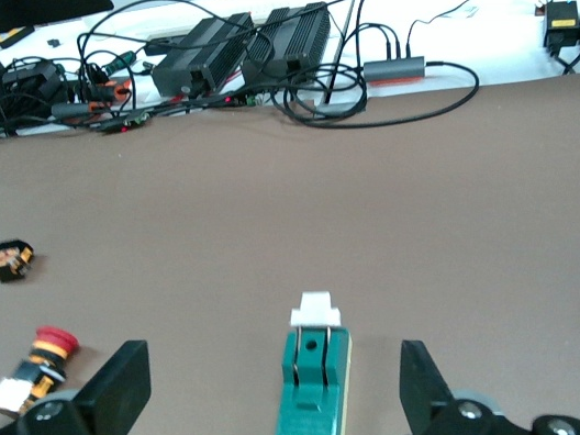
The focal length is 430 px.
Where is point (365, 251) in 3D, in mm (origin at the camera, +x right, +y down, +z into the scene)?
(76, 33, 425)

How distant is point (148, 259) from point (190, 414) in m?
0.199

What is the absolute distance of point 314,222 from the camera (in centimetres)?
47.0

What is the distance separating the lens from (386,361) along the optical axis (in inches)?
13.32

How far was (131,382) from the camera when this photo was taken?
0.456ft

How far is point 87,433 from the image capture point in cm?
10.1

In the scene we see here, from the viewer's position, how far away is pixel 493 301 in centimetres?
35.1

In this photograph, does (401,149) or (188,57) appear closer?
(401,149)

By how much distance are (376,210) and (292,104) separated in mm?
274

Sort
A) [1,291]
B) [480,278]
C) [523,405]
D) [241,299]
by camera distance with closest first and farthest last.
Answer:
[523,405] → [480,278] → [241,299] → [1,291]

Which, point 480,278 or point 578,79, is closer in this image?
point 480,278

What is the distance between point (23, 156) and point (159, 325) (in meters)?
0.523

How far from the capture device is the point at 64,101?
898 millimetres

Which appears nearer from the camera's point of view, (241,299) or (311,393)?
(311,393)

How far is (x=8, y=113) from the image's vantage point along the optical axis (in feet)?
2.812

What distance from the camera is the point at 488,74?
61.1 cm

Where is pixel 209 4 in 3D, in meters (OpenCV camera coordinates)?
(-0.229, -0.607, 1.209)

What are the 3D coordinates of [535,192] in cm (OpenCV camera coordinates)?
(25.2, -2.5, 42.2)

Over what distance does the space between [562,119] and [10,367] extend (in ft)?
2.169

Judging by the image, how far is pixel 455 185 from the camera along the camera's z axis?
45.8cm

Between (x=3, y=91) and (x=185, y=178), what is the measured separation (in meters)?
0.550

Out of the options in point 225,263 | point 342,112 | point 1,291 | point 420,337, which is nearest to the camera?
point 420,337

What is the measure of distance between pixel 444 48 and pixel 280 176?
0.394 m
